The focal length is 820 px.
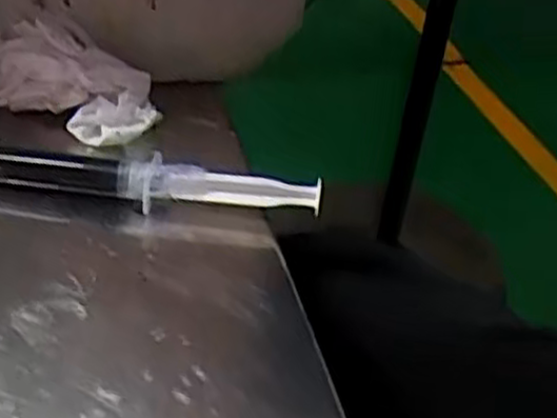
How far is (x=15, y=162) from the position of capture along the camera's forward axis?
357 mm

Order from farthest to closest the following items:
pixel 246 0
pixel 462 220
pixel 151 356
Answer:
pixel 462 220 > pixel 246 0 > pixel 151 356

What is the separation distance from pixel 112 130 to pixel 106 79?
30 mm

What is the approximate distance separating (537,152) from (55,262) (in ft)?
6.020

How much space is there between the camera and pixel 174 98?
42.6 centimetres

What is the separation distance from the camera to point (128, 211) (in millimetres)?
356

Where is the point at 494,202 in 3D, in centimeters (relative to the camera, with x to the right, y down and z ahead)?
(36.0, -1.1, 139.5)

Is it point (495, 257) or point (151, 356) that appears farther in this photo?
point (495, 257)

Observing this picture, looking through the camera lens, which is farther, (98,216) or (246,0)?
(246,0)

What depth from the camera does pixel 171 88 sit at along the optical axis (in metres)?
0.428

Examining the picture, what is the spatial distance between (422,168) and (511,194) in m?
0.171

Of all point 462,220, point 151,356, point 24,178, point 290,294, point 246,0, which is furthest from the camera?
point 462,220

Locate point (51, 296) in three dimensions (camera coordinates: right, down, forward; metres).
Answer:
(-0.087, 0.033, 0.309)

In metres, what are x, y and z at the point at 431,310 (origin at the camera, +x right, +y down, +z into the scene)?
(0.069, 0.046, 0.376)

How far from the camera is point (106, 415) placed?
0.884 ft

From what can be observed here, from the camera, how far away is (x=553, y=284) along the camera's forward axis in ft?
4.809

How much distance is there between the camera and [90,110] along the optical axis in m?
0.394

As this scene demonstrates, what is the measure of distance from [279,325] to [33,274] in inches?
3.89

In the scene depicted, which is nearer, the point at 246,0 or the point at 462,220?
the point at 246,0

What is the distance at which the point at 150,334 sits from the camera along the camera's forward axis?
0.298m

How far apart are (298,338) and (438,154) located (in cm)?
106.0

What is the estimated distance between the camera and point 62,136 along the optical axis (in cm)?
39.8

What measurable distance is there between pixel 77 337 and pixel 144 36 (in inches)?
7.31
